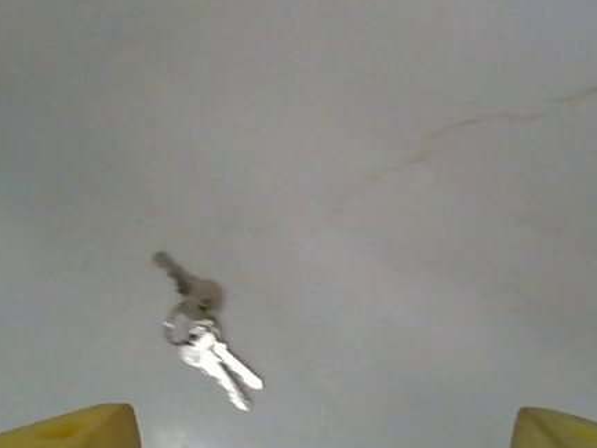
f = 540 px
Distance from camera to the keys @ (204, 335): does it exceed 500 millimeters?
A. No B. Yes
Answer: A
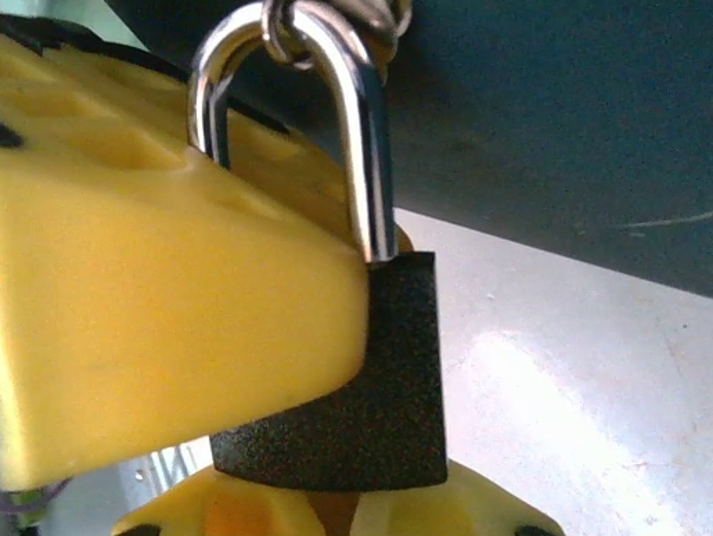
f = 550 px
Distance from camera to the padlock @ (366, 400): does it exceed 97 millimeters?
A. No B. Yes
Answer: A
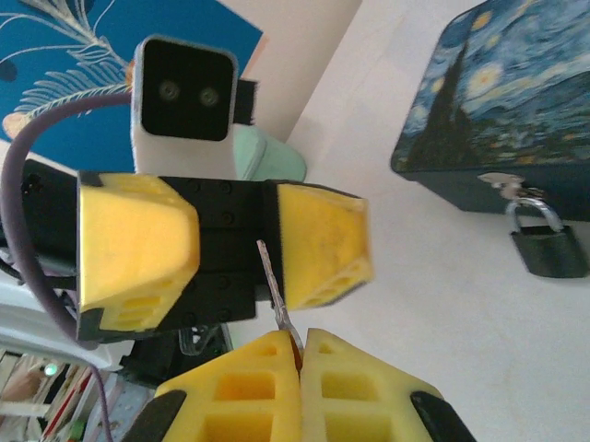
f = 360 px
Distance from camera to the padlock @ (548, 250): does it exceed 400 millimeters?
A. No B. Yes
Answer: A
